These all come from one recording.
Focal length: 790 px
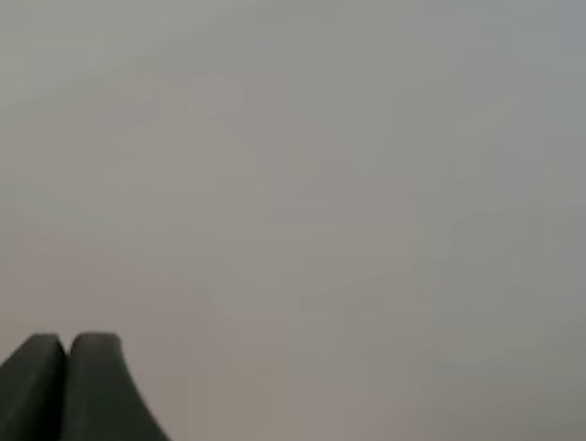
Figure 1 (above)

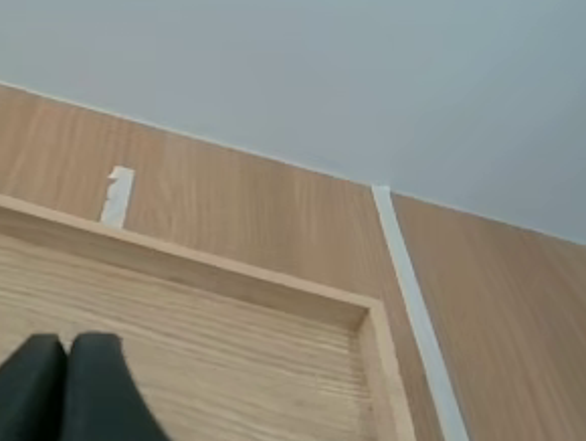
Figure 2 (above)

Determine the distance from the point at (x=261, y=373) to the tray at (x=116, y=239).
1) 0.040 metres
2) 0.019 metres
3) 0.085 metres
3
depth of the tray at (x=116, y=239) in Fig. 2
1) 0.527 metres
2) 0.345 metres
2
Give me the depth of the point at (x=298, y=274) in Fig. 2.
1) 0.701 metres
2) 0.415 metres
2
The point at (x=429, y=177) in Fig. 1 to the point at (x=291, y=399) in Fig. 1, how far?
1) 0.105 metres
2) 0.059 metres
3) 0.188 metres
3
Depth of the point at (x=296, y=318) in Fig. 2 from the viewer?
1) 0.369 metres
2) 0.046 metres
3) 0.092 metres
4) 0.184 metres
1
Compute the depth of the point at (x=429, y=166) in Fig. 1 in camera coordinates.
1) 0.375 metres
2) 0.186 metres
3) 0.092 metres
1
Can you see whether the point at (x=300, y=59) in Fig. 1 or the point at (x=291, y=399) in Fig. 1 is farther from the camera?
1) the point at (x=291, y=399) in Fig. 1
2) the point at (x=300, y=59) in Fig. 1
1
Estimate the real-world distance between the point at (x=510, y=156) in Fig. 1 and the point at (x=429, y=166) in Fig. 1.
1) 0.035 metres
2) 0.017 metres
1
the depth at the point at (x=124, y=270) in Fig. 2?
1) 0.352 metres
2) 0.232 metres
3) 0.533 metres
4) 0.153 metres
1
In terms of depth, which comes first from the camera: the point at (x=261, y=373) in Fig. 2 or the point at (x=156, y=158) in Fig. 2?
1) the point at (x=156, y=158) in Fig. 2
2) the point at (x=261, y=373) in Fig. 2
2
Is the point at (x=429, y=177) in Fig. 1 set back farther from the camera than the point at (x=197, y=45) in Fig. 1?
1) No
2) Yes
2
